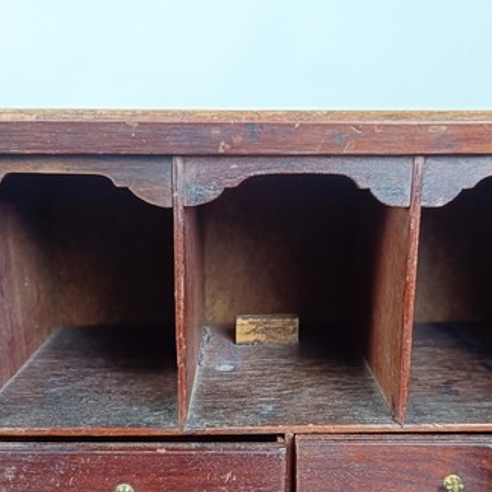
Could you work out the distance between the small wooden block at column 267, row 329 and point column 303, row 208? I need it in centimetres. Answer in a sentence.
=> The real-world distance between the small wooden block at column 267, row 329 and point column 303, row 208 is approximately 11.6 centimeters.
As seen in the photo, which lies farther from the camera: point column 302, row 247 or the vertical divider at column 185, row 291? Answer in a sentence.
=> Comparing how far point column 302, row 247 and the vertical divider at column 185, row 291 are from the camera, the farther is point column 302, row 247.
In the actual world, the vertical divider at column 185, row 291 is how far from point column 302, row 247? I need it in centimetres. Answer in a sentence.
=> In the real scene, the vertical divider at column 185, row 291 and point column 302, row 247 are separated by 24.3 centimeters, point to point.
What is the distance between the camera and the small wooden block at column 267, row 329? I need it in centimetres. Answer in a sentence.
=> The photo places the small wooden block at column 267, row 329 at a depth of 93.4 centimeters.
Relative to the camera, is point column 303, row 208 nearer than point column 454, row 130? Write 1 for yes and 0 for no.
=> 0
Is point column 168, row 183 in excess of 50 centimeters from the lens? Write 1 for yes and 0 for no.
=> 1
